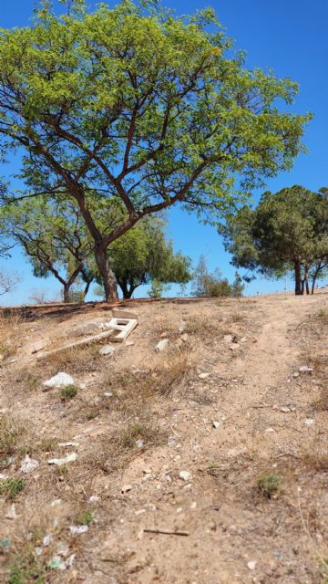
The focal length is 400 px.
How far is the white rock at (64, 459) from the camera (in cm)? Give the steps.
Edges: (47, 464), (77, 455)
Actual span ≈ 37.9 cm
Span in the image = √((77 - 47)² + (464 - 455)²) = 31 px
Distance from the camera = focal length · actual span / span in the image = 400 · 37.9 / 31 = 489.0 cm
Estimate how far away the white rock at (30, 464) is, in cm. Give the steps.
Edges: (33, 459), (23, 473)
Actual span ≈ 21.3 cm
Span in the image = √((33 - 23)² + (473 - 459)²) = 17 px
Distance from the camera = focal length · actual span / span in the image = 400 · 21.3 / 17 = 501.2 cm
